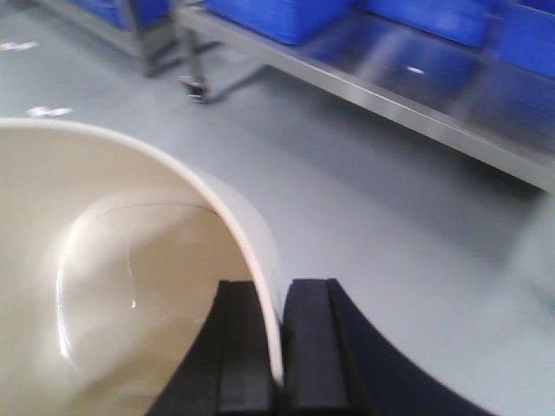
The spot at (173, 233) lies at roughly 197 mm from the camera.
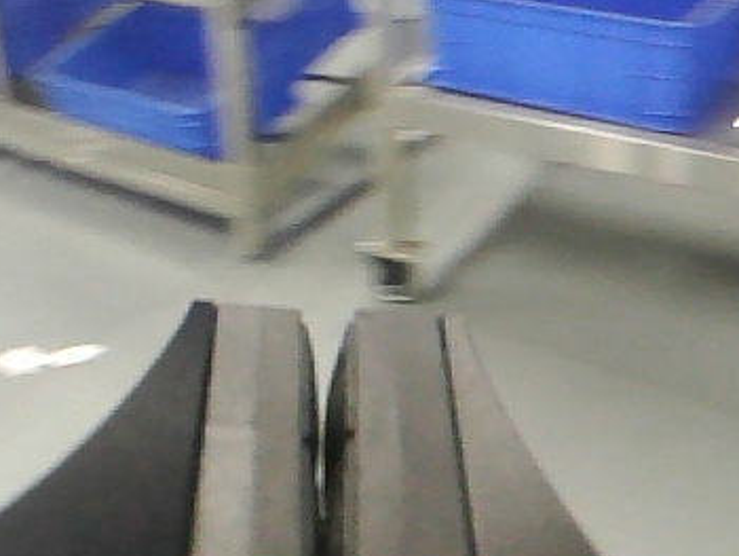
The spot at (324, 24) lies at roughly 2093 mm from the camera.
